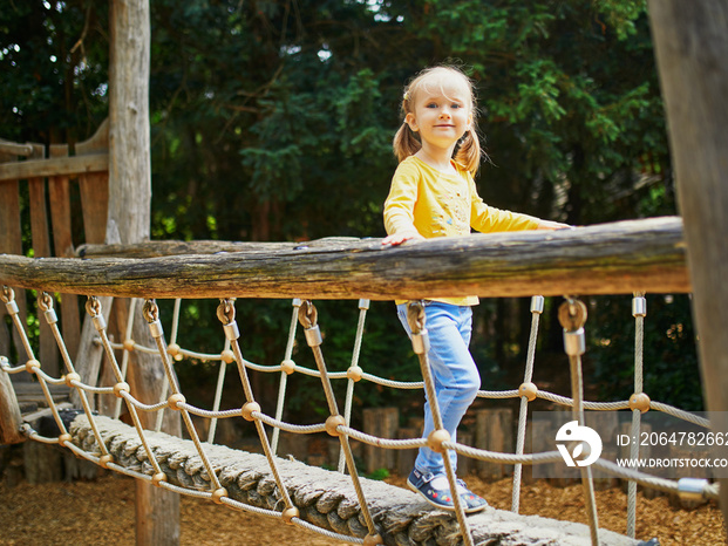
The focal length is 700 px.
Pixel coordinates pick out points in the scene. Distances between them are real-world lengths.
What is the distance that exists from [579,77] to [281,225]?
6.82ft

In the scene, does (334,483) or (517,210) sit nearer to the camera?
(334,483)

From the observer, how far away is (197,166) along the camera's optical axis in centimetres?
498

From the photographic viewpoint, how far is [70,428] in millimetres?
2525

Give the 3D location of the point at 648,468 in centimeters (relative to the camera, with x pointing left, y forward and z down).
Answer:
(-137, 338, 94)

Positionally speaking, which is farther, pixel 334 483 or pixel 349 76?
pixel 349 76

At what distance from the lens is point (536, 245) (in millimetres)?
1062

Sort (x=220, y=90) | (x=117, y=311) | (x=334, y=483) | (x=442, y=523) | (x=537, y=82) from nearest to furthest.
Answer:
(x=442, y=523), (x=334, y=483), (x=117, y=311), (x=537, y=82), (x=220, y=90)

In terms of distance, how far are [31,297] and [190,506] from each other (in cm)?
169

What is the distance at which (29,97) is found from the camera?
162 inches

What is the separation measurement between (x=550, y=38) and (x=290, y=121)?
1.72 meters

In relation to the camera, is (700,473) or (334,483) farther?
(700,473)

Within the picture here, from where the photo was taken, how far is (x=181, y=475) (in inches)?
79.4

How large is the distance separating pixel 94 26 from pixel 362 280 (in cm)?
366

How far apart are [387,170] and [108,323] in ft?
6.13

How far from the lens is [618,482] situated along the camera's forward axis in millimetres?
3558

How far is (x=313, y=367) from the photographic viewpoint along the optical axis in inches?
174

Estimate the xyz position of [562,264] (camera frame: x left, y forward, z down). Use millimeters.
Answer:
(-290, 1028, -13)

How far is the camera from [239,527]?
3583mm

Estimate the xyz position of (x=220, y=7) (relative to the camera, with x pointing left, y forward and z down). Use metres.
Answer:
(0.90, 4.35, -1.67)

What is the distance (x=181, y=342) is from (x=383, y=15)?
7.71 ft

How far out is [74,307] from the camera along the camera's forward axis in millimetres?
3129

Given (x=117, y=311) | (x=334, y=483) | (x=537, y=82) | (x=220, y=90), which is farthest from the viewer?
(x=220, y=90)
